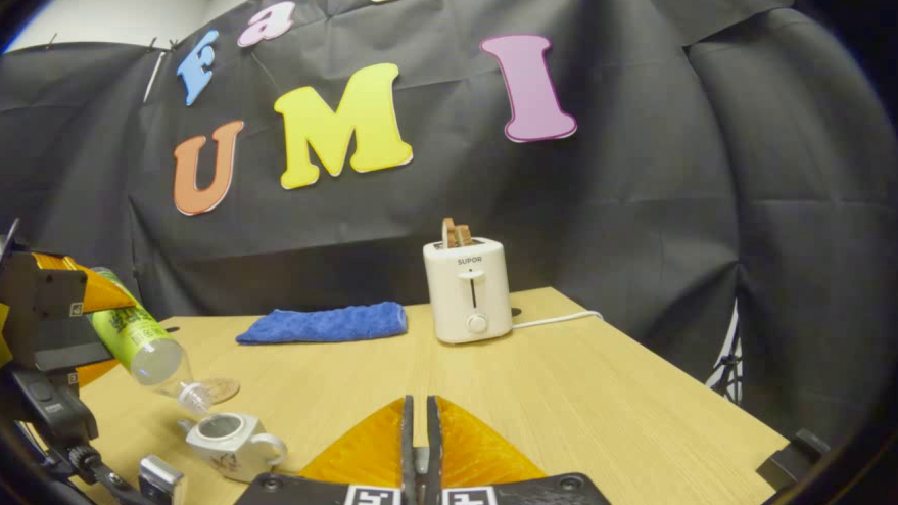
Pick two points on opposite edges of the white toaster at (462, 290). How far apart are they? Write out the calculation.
Real span ≈ 11.8 cm
Edges: (430, 295), (507, 285)
Span in the image = √((507 − 430)² + (295 − 285)²) = 78 px
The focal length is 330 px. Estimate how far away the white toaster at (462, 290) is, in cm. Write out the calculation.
Depth = focal length × real span / span in the image = 330 × 11.8 / 78 = 49.9 cm
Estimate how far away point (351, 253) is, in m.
0.740
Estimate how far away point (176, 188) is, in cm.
83.1
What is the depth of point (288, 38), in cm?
73.8
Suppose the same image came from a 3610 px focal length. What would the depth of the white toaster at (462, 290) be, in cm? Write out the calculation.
Depth = focal length × real span / span in the image = 3610 × 11.8 / 78 = 546.1 cm
